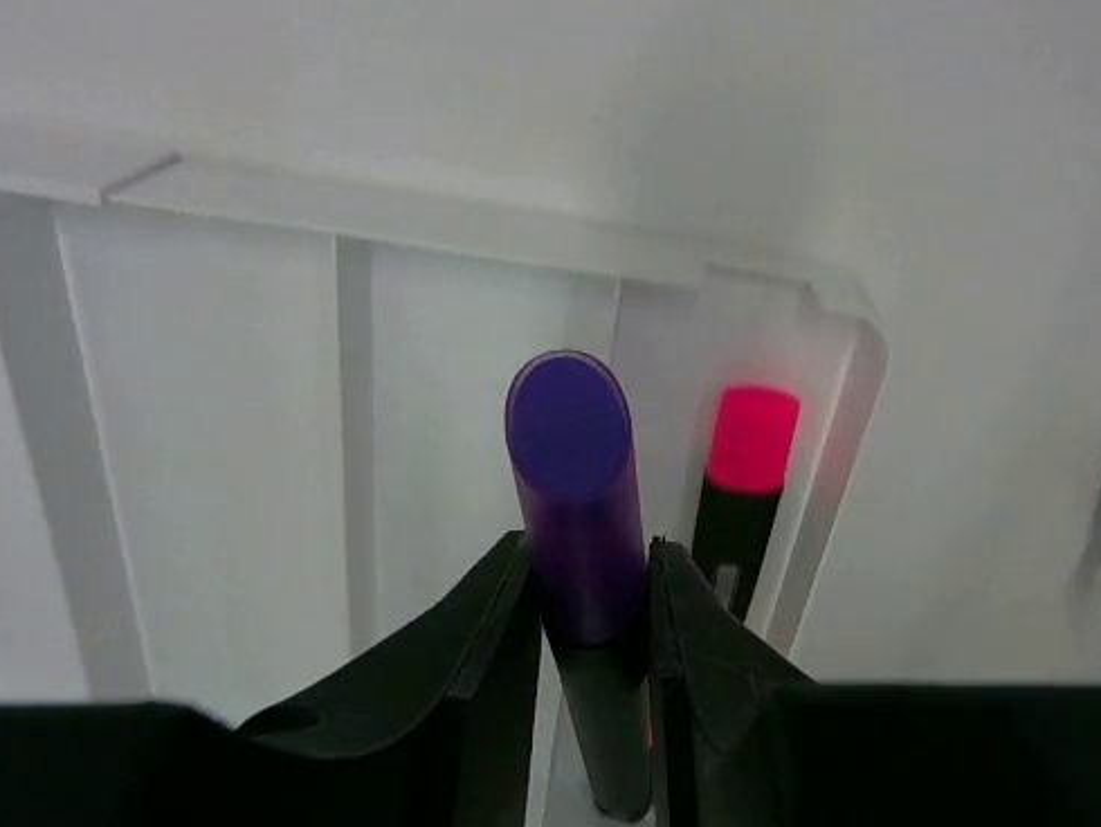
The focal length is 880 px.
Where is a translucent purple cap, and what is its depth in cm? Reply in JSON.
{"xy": [569, 421], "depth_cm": 10.9}
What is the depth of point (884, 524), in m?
0.321
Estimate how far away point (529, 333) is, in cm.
28.8
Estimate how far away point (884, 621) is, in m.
0.346
